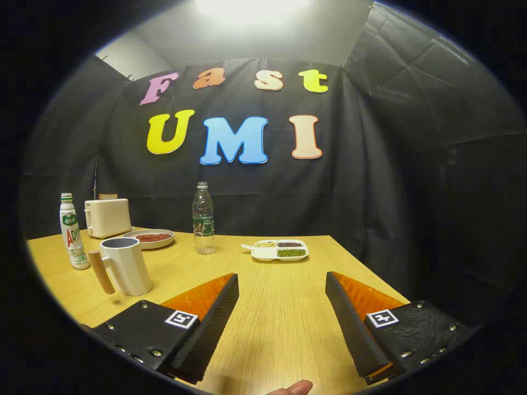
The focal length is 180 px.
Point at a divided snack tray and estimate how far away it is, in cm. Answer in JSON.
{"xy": [264, 254], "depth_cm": 42.5}
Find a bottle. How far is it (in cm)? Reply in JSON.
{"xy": [203, 218], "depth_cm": 46.3}
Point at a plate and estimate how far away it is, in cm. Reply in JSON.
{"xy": [147, 244], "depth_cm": 40.9}
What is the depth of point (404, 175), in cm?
71.1
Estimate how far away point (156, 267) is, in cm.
31.0
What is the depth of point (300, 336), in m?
0.158
